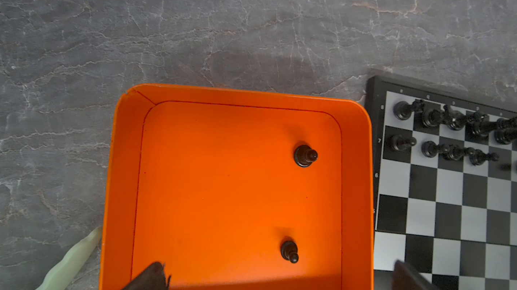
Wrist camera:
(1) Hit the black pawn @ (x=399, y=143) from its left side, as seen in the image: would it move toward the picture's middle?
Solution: no
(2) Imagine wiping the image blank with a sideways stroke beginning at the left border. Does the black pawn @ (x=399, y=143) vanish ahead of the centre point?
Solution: no
